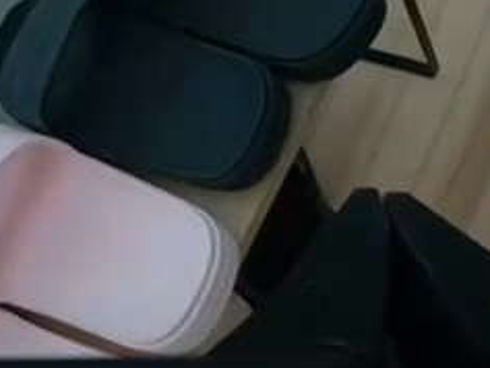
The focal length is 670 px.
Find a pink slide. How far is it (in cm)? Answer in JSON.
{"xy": [56, 238], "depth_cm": 36.8}
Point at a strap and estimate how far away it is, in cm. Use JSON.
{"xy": [48, 25], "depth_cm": 39.3}
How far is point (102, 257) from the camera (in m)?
0.35
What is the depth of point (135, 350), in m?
0.32
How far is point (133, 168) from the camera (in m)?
0.38
